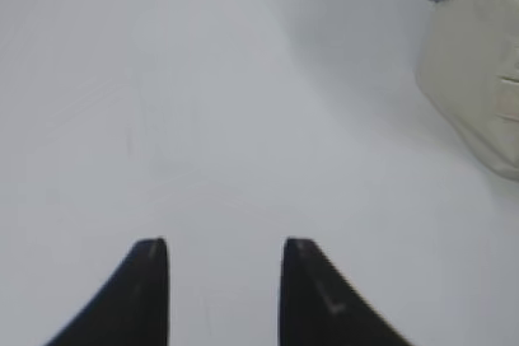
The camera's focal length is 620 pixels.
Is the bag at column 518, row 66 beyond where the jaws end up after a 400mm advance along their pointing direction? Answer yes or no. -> no
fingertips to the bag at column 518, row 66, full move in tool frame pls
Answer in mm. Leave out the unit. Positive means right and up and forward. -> 191, -43, 282
